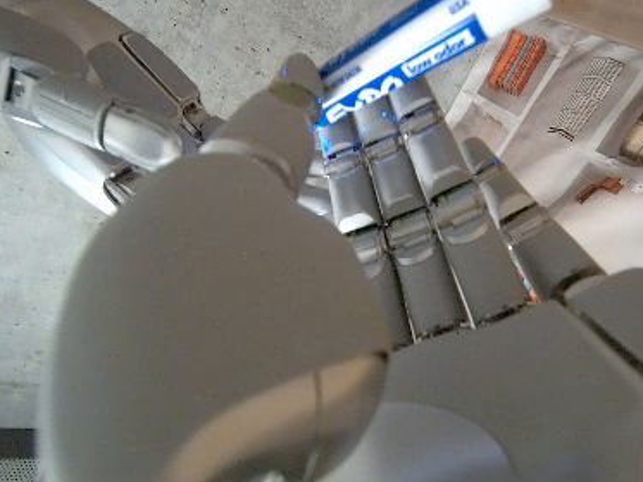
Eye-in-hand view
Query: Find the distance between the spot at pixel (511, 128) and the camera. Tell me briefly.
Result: Maybe 28.0 inches.
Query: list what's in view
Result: robot hand, Expo marker, printed sheet with pictures, speckled grey surface
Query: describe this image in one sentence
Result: A grey robotic hand holds a white and blue Expo low odor marker over a speckled grey surface, with a sheet of printed pictures at the upper right.
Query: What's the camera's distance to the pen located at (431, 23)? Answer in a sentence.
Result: It's roughly 3.8 inches from the lens.
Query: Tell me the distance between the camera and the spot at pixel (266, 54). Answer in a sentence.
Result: I'd estimate 30.6 inches.
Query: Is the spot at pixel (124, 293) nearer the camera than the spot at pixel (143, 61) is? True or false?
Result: true
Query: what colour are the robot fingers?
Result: The robot fingers are grey.
